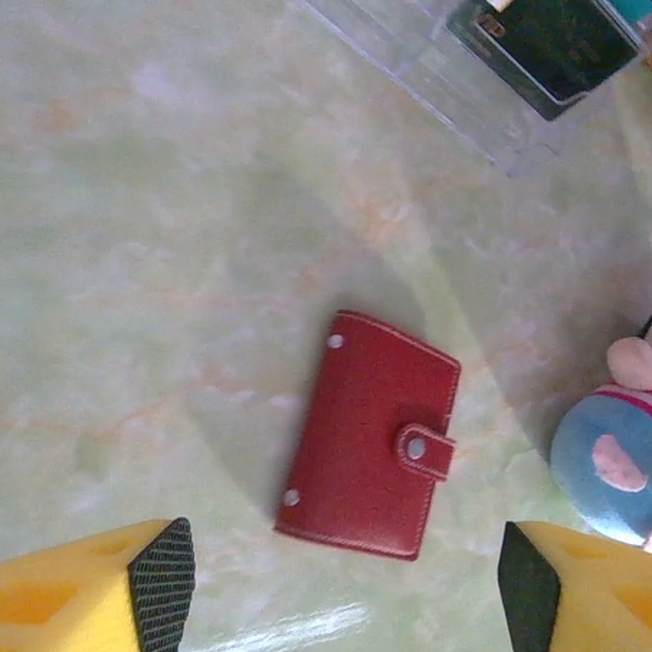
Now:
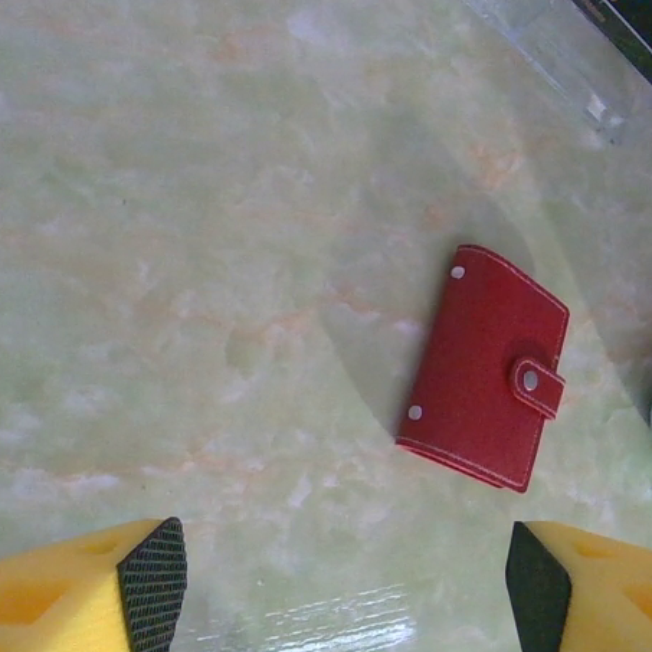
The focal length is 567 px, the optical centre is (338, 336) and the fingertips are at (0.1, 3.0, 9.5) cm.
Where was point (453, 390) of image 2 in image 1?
[334, 467]
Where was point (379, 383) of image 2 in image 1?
[254, 466]
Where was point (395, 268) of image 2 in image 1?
[268, 340]
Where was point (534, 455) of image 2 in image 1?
[425, 520]
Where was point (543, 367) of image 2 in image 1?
[430, 432]
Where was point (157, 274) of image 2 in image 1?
out of view
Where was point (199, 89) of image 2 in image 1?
[25, 166]
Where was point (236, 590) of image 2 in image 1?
out of view
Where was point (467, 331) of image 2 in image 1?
[346, 405]
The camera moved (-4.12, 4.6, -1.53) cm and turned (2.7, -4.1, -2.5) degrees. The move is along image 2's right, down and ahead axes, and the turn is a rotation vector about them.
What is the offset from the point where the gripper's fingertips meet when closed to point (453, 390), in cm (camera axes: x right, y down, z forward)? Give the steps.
In image 1: (334, 467)
Lens distortion: small
Corrected for the turn = (334, 467) rotated by (-2.7, 4.1, 2.5) degrees = (368, 496)
Shift in y = 496 - 390 = 106 px
Pixels from centre = 496 - 336 = 160 px
Depth = (focal length * move down - pixels from centre * move ahead) / shift = (567 * 4.6 - 160 * (-1.53)) / 106 = (2608.2 - (-244.8)) / 106 = 2853 / 106 = 26.9 cm
Right of the camera = (x - centre x) * depth / focal length = (453 - 338) * 26.9 / 567 = 5.5 cm
Down from the camera = (y - centre y) * depth / focal length = (390 - 336) * 26.9 / 567 = 2.6 cm
Offset = (right, down, depth) - fingertips = (5.5, 2.6, 26.9) - (0.1, 3.0, 9.5) = (5.4, -0.4, 17.4) cm
Would closing now pinch that exact spot? no
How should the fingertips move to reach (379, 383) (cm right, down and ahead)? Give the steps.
In image 1: (254, 466)
Lens distortion: small
Corrected for the turn = (254, 466) rotated by (-2.7, 4.1, 2.5) degrees = (288, 490)
Shift in y = 490 - 383 = 107 px
Pixels from centre = 490 - 336 = 154 px
Depth = (focal length * move down - pixels from centre * move ahead) / shift = (567 * 4.6 - 154 * (-1.53)) / 107 = (2608.2 - (-235.62)) / 107 = 2843.82 / 107 = 26.6 cm
Right of the camera = (x - centre x) * depth / focal length = (379 - 338) * 26.6 / 567 = 1.9 cm
Down from the camera = (y - centre y) * depth / focal length = (383 - 336) * 26.6 / 567 = 2.2 cm
Offset = (right, down, depth) - fingertips = (1.9, 2.2, 26.6) - (0.1, 3.0, 9.5) = (1.8, -0.8, 17.1) cm
Would closing now pinch that exact spot? no
